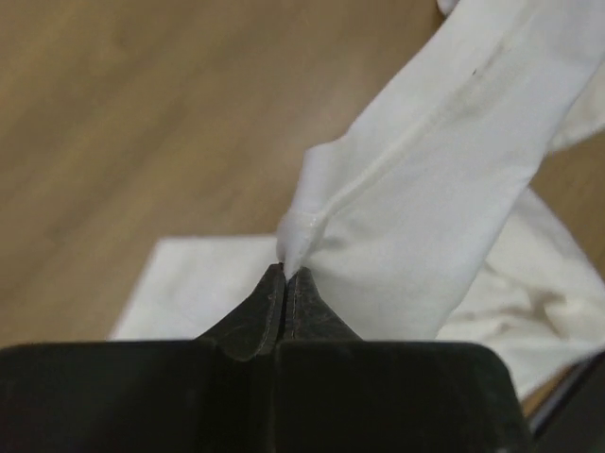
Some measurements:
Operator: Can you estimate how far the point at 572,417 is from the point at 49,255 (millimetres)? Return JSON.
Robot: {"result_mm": 456}
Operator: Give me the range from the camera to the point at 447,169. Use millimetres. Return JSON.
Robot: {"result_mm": 165}
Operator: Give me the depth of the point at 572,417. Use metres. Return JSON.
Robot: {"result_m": 0.321}
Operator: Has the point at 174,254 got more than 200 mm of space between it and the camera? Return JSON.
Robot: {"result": true}
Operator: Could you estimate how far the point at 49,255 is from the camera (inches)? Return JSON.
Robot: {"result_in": 11.0}
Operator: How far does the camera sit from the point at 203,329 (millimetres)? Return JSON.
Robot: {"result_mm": 289}
